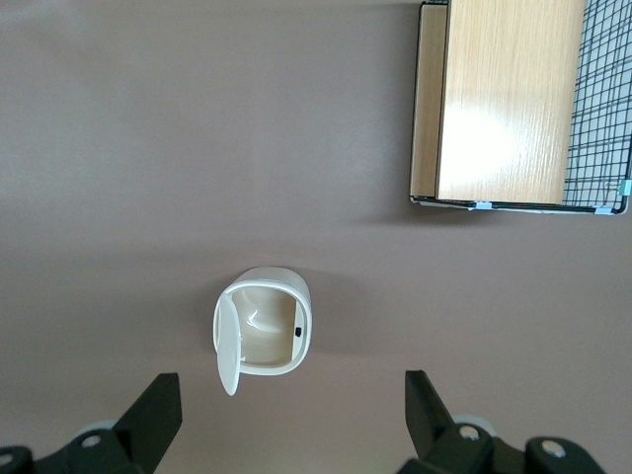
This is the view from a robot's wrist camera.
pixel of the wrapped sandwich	Wrapped sandwich not visible
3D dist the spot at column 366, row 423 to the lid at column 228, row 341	0.327m
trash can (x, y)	column 268, row 331
